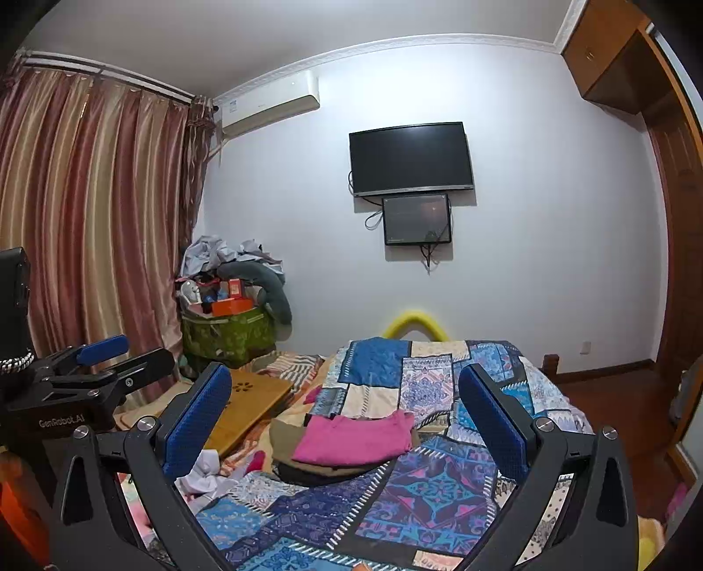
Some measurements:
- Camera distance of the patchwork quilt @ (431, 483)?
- 37cm.
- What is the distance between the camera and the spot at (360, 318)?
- 180cm.
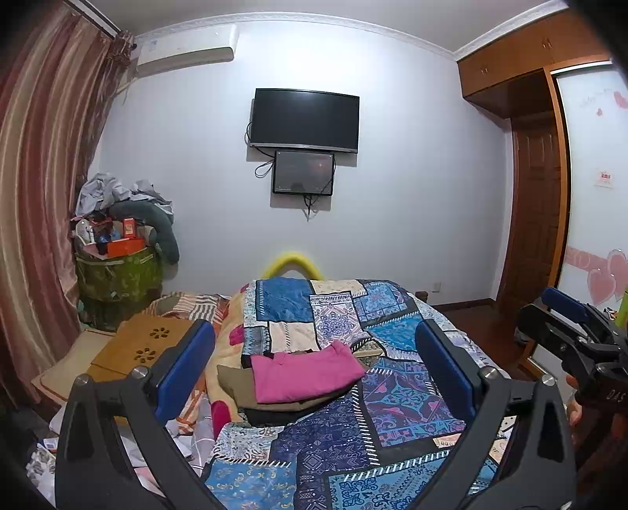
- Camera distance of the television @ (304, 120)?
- 145cm.
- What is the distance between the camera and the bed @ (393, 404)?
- 40cm.
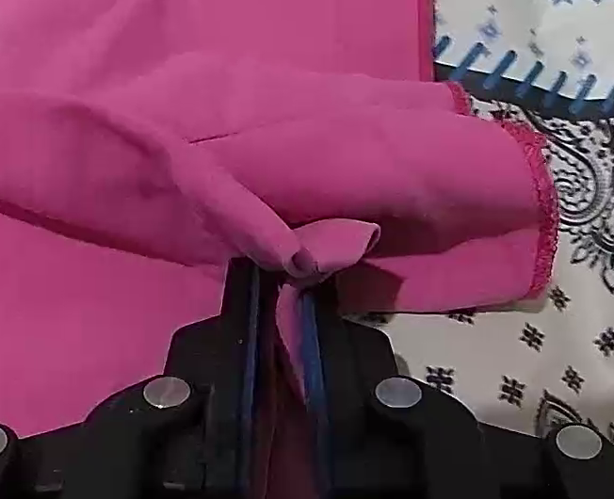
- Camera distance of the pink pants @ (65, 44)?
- 14cm.
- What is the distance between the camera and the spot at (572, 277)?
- 15cm.
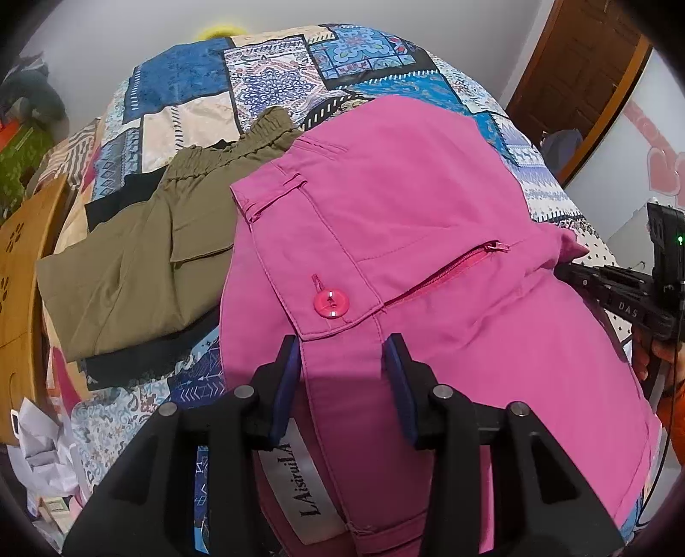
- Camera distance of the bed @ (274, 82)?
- 37cm.
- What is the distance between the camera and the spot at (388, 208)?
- 16cm.
